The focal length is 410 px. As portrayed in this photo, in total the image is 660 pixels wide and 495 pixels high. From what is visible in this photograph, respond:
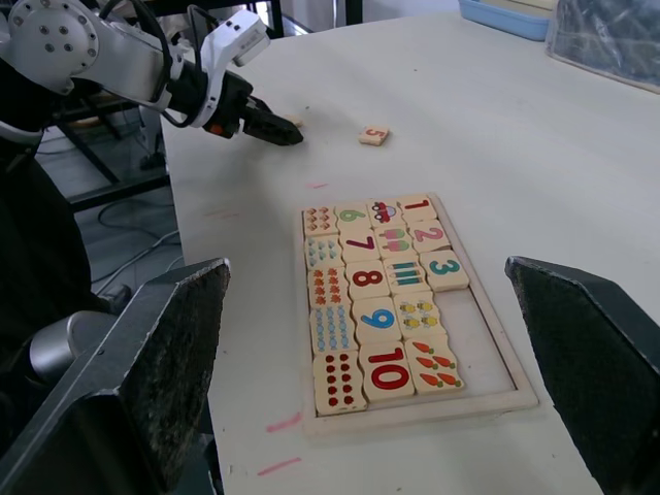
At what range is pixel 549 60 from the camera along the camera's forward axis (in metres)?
0.59

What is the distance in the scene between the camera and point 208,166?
431 mm

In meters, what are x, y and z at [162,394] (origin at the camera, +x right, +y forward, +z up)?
(-0.026, 0.063, -0.024)

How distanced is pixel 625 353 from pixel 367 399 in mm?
178

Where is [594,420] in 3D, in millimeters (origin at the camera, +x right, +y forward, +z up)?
(47, 70, -31)

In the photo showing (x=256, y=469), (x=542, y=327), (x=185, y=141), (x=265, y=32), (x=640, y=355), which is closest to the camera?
(x=640, y=355)

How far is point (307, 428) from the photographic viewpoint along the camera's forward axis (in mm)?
215

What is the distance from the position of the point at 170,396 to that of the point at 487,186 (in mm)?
355

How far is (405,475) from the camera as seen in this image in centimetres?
19.4

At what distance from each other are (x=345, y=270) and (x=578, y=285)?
8.97 inches

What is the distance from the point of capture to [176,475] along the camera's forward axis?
70 millimetres

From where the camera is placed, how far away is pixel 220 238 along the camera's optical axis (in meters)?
0.34

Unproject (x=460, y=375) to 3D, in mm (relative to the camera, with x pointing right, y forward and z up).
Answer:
(75, 230, -75)

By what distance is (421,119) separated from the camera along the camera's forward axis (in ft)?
1.56

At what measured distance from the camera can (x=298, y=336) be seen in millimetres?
258

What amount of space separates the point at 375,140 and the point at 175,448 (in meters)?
0.40

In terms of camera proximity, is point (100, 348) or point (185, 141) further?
point (185, 141)

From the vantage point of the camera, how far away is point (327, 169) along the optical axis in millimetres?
408

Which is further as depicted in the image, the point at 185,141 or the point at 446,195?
the point at 185,141

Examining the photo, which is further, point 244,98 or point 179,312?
point 244,98

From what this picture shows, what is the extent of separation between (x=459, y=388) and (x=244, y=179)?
282mm

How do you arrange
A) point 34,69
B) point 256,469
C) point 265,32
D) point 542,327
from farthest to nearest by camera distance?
1. point 265,32
2. point 34,69
3. point 256,469
4. point 542,327

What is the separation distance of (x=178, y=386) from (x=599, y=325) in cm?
7.3
